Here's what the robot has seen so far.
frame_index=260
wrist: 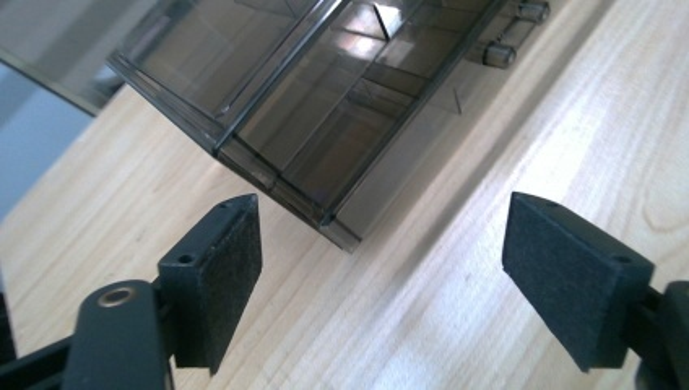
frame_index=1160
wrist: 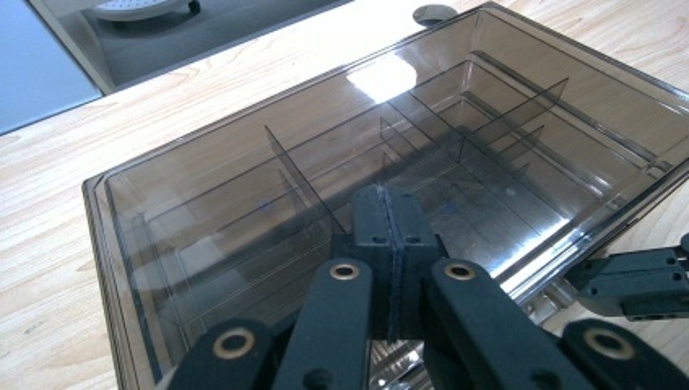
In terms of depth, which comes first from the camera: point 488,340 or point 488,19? point 488,340
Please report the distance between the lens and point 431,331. 0.075 metres
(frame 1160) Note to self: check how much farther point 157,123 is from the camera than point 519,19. 0.124 metres
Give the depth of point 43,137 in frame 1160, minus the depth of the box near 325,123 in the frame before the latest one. 0.168 metres
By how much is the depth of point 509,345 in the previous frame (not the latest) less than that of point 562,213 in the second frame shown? 0.073 metres
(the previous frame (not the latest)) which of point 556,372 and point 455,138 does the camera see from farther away point 455,138
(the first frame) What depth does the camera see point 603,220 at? 0.152 metres
